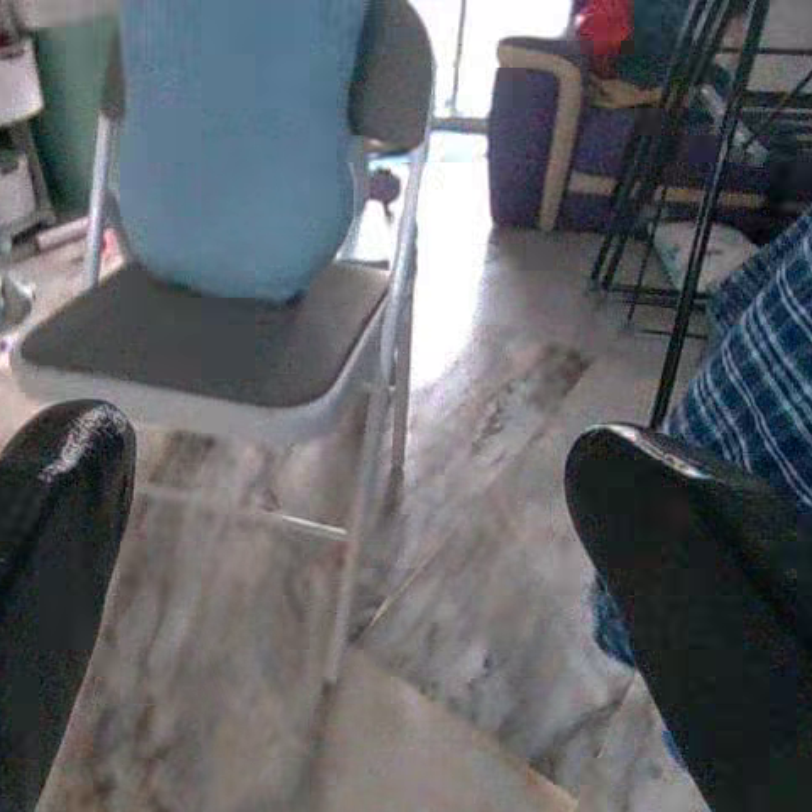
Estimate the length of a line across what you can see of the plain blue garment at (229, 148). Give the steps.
True span ≈ 26.7 cm
Endpoints: (120, 148), (349, 150)
Span in pixels = sqrt((349 - 120)^2 + (150 - 148)^2) = 229 px
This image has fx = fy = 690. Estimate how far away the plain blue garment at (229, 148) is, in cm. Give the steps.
Distance = focal length * true span / span in pixels = 690 * 26.7 / 229 = 80.4 cm
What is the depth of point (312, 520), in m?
1.054
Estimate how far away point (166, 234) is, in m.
0.798
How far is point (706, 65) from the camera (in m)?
1.023
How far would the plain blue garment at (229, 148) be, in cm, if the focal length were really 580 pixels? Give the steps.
Distance = focal length * true span / span in pixels = 580 * 26.7 / 229 = 67.6 cm
